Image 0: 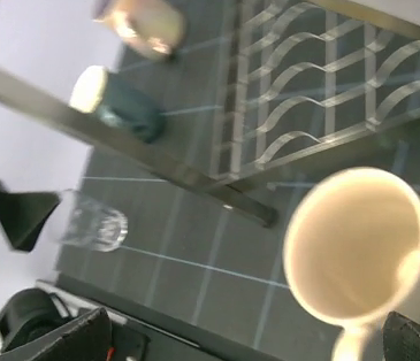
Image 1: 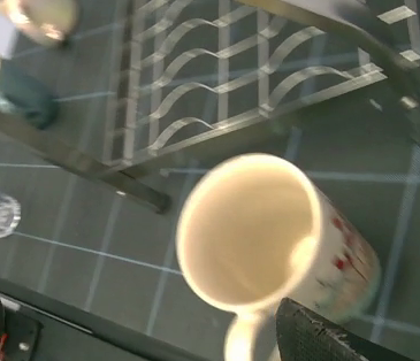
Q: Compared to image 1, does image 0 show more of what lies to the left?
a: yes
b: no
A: a
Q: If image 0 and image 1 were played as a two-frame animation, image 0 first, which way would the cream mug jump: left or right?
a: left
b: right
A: a
